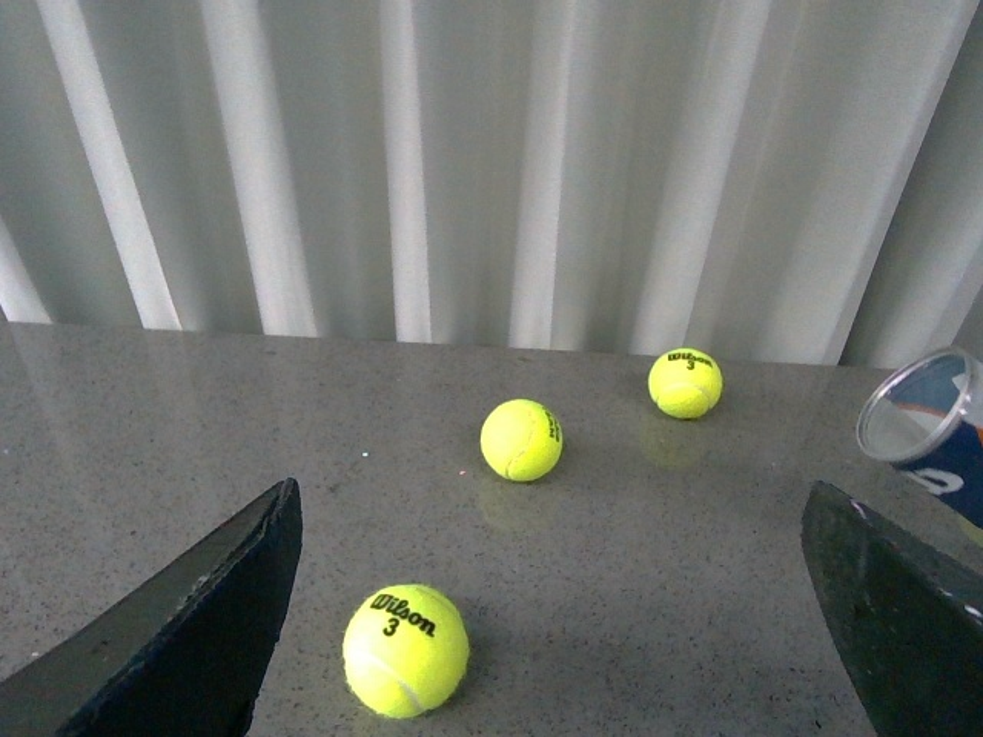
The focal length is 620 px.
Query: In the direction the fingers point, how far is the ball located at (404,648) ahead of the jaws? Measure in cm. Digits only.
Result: 12.1
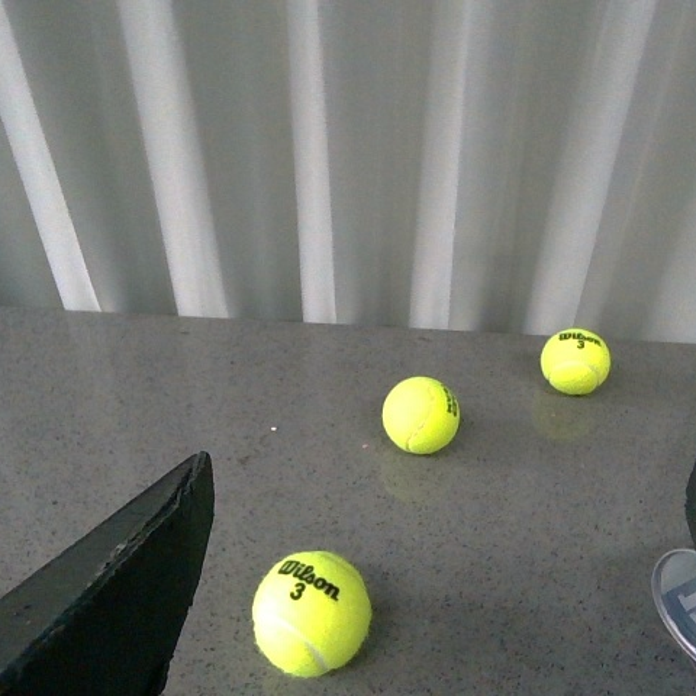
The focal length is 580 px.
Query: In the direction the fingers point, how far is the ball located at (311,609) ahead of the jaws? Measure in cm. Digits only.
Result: 12.2
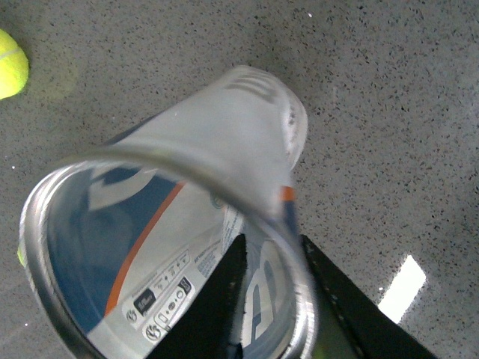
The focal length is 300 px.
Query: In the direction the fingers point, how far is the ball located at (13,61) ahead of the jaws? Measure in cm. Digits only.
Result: 21.6
